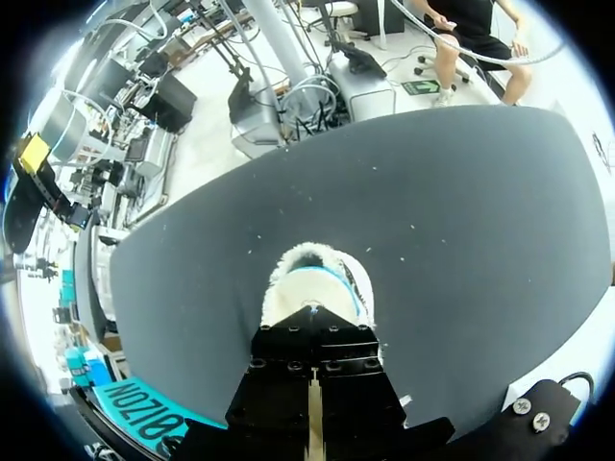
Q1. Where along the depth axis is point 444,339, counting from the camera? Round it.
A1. Around 0.14 m.

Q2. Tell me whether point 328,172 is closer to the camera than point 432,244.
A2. No.

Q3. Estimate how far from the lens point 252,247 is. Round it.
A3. Around 0.21 m.

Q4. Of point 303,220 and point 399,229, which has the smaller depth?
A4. Point 399,229.

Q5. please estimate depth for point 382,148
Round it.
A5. Around 0.18 m.

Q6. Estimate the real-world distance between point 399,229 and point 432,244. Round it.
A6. Around 0.03 m.

